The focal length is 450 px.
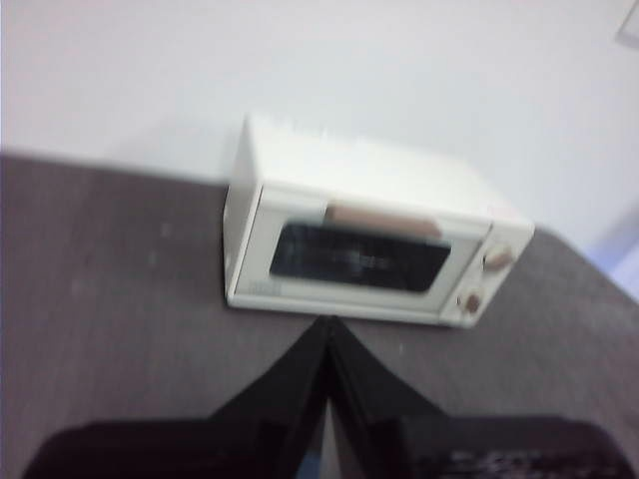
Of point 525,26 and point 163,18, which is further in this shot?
point 525,26

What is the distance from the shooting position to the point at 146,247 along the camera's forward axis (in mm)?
625

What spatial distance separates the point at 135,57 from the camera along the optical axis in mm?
687

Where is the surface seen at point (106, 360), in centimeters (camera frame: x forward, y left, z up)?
(46.2, 22.4, -12.3)

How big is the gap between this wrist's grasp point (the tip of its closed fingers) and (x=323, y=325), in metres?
0.006

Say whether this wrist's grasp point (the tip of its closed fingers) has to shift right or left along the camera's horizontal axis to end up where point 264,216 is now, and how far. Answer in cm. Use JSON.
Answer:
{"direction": "left", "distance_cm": 6.8}

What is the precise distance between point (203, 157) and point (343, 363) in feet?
2.497

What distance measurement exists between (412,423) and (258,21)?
0.748 m

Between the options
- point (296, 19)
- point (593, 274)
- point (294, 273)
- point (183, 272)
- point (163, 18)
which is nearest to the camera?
point (294, 273)

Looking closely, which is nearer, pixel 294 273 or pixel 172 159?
pixel 294 273

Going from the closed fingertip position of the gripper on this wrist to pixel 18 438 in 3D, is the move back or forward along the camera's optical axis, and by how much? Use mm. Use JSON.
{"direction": "forward", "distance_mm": 252}

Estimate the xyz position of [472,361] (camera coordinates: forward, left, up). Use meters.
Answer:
(0.635, -0.204, -0.170)

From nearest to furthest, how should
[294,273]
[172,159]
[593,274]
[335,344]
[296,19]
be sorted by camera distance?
[335,344] < [294,273] < [296,19] < [172,159] < [593,274]

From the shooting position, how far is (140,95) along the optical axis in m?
0.720

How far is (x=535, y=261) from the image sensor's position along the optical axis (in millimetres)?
970

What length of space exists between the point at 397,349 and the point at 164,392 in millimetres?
300

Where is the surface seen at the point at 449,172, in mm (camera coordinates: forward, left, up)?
(652, -177, 98)

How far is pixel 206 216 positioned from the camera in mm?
733

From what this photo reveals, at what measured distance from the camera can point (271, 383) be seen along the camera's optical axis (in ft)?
0.299

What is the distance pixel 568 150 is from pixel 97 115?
94.5cm

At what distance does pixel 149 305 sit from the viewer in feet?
1.772

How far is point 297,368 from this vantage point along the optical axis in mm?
97

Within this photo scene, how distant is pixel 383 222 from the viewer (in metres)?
0.492

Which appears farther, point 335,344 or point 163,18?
point 163,18

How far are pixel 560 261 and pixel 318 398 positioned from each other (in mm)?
1046

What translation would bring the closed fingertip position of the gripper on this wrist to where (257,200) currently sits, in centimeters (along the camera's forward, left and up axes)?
(34.7, 7.4, 7.1)

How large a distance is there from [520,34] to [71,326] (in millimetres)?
845
